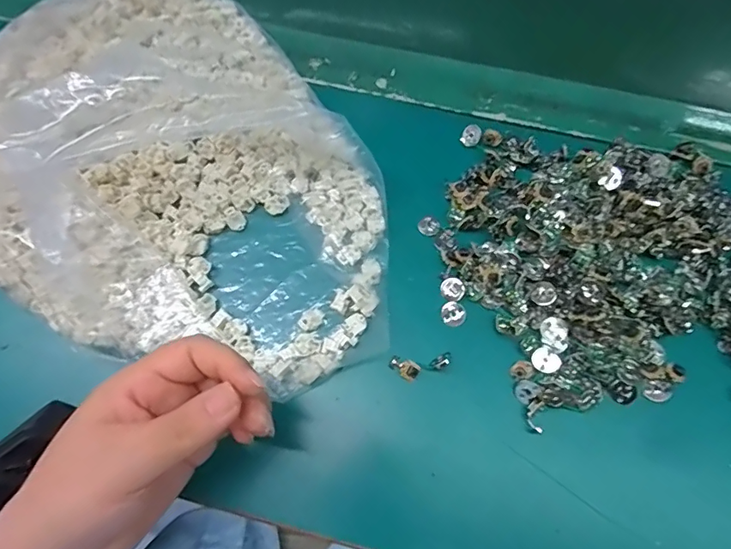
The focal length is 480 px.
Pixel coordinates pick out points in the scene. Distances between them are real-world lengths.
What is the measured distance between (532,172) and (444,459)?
207 millimetres

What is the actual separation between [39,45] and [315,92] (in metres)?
0.21

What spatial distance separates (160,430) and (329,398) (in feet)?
0.39

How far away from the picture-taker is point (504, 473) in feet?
0.95

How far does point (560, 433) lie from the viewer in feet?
0.95

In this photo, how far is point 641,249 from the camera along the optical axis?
31.4cm

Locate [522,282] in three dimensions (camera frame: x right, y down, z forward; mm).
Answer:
(102, 5, 314)

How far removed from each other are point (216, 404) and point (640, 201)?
11.57 inches

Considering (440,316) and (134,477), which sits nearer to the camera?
(134,477)

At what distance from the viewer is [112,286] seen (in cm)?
30.0

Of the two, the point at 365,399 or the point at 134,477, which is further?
the point at 365,399

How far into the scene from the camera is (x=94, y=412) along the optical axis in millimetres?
214

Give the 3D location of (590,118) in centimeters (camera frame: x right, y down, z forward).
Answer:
(17.1, -11.8, 36.4)

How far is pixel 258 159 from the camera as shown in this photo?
0.35 meters

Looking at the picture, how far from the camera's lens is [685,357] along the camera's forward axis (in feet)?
0.99

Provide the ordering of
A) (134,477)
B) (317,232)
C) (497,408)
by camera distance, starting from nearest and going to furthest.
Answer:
1. (134,477)
2. (497,408)
3. (317,232)

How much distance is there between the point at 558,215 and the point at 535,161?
0.164ft

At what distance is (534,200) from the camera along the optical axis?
33.2 centimetres

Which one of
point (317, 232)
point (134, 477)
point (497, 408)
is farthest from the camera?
point (317, 232)

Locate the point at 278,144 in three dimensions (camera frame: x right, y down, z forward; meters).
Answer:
(-0.064, -0.095, 0.353)

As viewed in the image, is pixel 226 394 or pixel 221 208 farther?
pixel 221 208

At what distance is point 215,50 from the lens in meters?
0.38

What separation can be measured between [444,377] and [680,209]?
0.631ft
